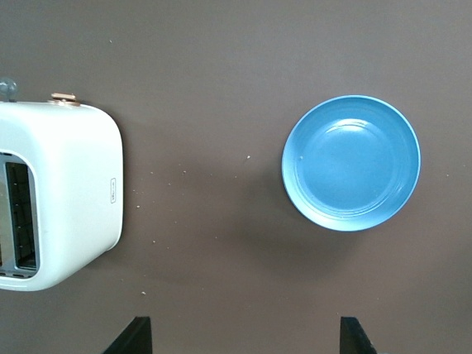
1. Keeping the gripper fixed, which way in the image must the white toaster be moved to line up with it: left or right?
right
2. Are the fingers to the left of the blue plate at (351,155)?
yes
